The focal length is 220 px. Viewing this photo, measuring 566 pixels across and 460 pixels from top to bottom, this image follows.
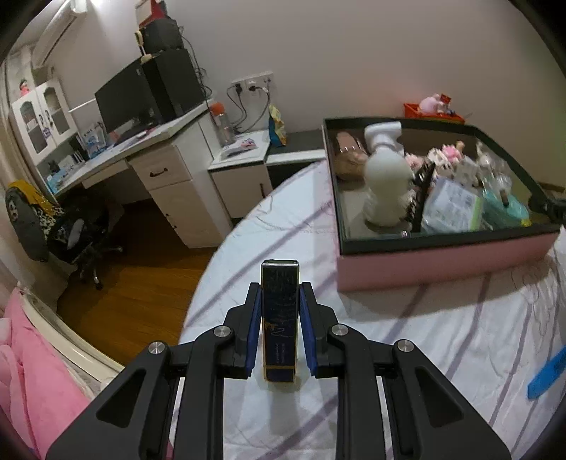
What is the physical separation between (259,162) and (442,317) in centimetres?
94.6

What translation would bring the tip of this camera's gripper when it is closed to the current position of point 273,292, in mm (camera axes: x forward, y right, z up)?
(-26, -2, 6)

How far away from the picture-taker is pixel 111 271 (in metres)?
1.307

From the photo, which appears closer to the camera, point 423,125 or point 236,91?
point 423,125

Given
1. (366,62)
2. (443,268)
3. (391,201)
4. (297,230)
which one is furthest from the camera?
(366,62)

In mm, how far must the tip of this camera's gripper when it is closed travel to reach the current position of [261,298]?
28

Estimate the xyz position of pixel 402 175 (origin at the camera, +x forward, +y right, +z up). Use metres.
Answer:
(0.147, 0.098, 0.045)

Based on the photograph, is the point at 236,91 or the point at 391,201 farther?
the point at 236,91

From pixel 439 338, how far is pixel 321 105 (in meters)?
1.234

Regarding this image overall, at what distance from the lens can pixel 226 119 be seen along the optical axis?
1090mm

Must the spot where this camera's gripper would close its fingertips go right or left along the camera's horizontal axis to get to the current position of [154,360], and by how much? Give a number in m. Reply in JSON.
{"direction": "left", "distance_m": 0.039}

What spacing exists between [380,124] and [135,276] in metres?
1.532

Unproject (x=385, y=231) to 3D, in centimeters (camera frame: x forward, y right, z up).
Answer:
(18.6, 10.1, 0.2)

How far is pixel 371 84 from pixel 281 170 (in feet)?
2.382

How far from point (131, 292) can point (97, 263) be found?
71.0 centimetres

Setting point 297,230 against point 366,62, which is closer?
point 297,230

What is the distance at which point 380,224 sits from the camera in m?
0.186

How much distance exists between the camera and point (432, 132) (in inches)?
9.69

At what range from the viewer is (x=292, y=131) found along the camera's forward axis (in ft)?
3.922

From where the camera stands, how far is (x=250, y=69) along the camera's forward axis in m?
0.937

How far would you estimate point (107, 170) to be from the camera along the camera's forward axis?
2.814ft

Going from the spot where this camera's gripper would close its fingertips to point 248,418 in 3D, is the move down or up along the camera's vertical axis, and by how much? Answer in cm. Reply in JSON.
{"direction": "down", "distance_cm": 8.7}

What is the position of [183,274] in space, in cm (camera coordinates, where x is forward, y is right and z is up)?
(115.5, -54.0, -23.9)

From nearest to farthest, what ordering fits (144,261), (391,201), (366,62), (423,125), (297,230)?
(391,201), (297,230), (423,125), (366,62), (144,261)

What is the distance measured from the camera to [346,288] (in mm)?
156

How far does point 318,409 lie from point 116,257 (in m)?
1.862

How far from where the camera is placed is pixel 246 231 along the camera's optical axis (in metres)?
0.229
